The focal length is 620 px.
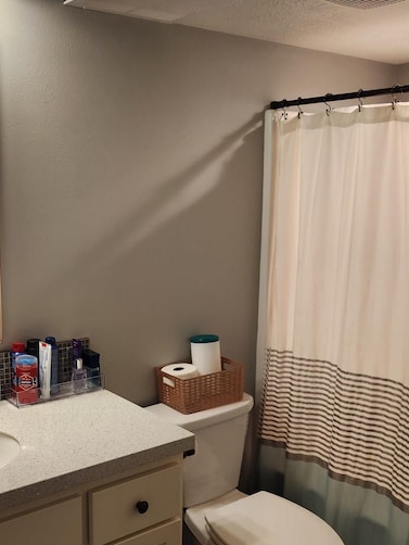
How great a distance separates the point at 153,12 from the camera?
193cm

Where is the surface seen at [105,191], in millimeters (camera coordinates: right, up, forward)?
(-329, 267, 2065)

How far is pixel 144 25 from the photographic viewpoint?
6.92ft

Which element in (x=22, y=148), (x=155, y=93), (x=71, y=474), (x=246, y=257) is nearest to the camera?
(x=71, y=474)

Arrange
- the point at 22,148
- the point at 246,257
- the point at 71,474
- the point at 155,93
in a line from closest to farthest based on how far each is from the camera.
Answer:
the point at 71,474 < the point at 22,148 < the point at 155,93 < the point at 246,257

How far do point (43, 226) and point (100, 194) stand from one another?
234 mm

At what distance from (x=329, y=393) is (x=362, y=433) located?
19 cm

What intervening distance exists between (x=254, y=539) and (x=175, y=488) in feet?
1.58

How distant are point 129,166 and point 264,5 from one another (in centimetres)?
64

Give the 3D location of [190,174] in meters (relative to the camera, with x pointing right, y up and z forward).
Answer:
(-0.06, 0.36, 2.32)

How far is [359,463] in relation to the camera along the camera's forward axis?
2272 millimetres

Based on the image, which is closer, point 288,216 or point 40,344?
point 40,344

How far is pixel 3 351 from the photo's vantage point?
1845mm

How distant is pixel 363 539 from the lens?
228cm

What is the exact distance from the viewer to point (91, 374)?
1.95 metres

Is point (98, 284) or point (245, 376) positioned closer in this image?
point (98, 284)

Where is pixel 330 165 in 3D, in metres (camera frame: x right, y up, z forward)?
(0.45, 0.38, 2.34)

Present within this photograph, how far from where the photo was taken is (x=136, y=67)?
211 cm

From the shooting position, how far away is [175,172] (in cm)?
227

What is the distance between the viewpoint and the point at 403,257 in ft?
7.03

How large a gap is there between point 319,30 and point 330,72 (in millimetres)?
467

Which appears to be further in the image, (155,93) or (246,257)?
(246,257)

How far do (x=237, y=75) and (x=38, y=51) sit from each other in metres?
0.84
